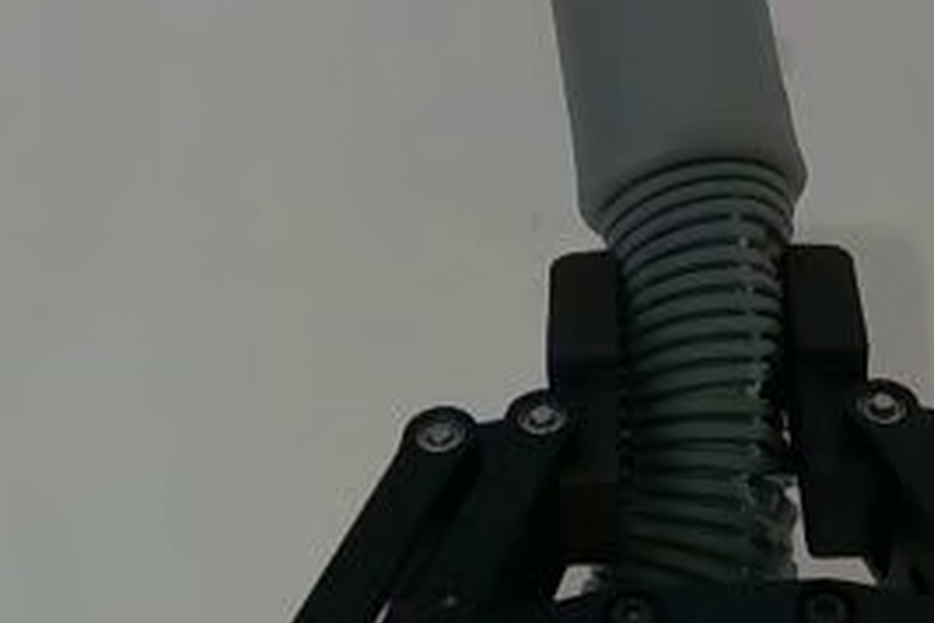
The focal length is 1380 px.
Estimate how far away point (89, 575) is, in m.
0.27
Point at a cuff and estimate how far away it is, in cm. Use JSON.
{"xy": [662, 64], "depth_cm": 17.3}
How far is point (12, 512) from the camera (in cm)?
27.5
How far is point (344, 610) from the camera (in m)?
0.13
